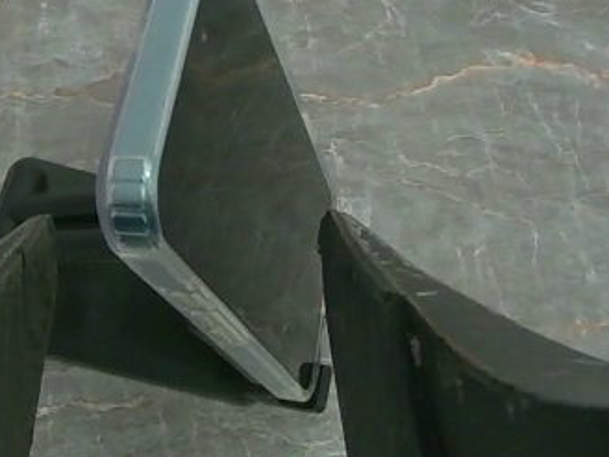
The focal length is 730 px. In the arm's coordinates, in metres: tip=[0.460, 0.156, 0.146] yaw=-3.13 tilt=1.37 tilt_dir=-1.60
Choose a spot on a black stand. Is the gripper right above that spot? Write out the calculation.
Black stand: at (117, 326)
Where the gripper would land: (191, 233)
Gap right in the image ≈ -0.009 m
Gap up in the image ≈ 0.008 m (measured in the arm's xy plane; from this camera angle, the point appears below the landing spot)
Image right, in the arm's axes = (cos(yaw), sin(yaw)) = (cos(-3.13), sin(-3.13)) = (-1.000, -0.012)
Image up, in the arm's axes = (-sin(yaw), cos(yaw)) = (0.012, -1.000)
Move = gap right × image right + gap up × image up = -0.009 × (-1.000, -0.012) + 0.008 × (0.012, -1.000) = (0.009, -0.008) m
Goal = tip + move = (0.460, 0.156) + (0.009, -0.008) = (0.469, 0.148) m
Distance to move = √(0.009² + (-0.008)²) = 0.012 m
Lined up (within 0.02 m)? 0.012 < 0.02, so yes
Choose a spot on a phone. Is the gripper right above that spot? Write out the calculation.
Phone: at (215, 195)
Where the gripper would land: (191, 233)
Gap right in the image ≈ 0.004 m
Gap up in the image ≈ 0.006 m
Image right, in the arm's axes = (cos(yaw), sin(yaw)) = (cos(-3.13), sin(-3.13)) = (-1.000, -0.012)
Image up, in the arm's axes = (-sin(yaw), cos(yaw)) = (0.012, -1.000)
Move = gap right × image right + gap up × image up = 0.004 × (-1.000, -0.012) + 0.006 × (0.012, -1.000) = (-0.004, -0.006) m
Goal = tip + move = (0.460, 0.156) + (-0.004, -0.006) = (0.456, 0.150) m
Distance to move = √((-0.004)² + (-0.006)²) = 0.007 m
Lined up (within 0.02 m)? 0.007 < 0.02, so yes
